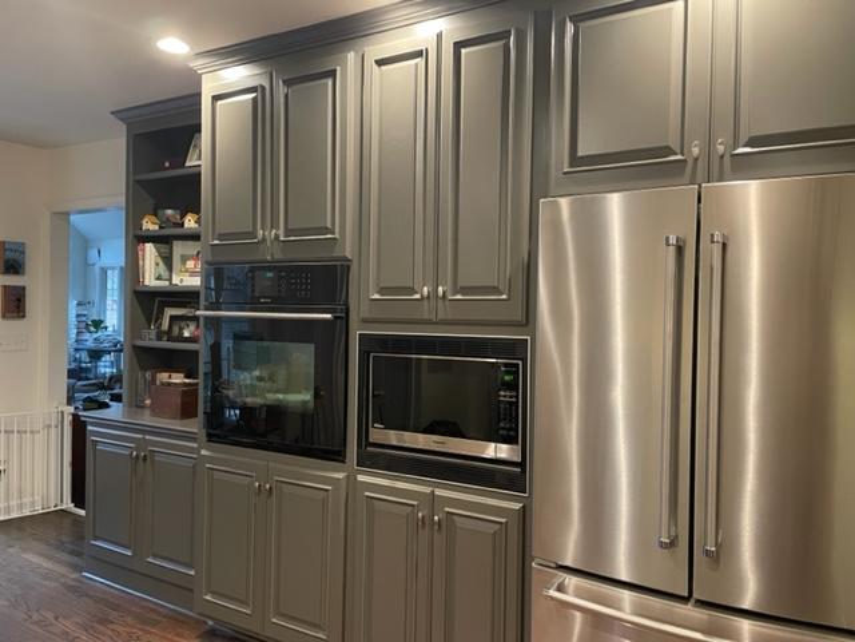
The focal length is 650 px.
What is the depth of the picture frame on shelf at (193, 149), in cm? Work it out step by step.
Edge pixels: (195, 133), (195, 166)
Real span ≈ 18.7 cm
Apparent span = 166 − 133 = 33 px
Depth = focal length × real span ÷ apparent span = 650 × 18.7 ÷ 33 = 368.3 cm
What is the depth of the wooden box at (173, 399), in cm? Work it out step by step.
Edge pixels: (150, 401), (198, 401)
Real span ≈ 25.7 cm
Apparent span = 198 − 150 = 48 px
Depth = focal length × real span ÷ apparent span = 650 × 25.7 ÷ 48 = 348.0 cm
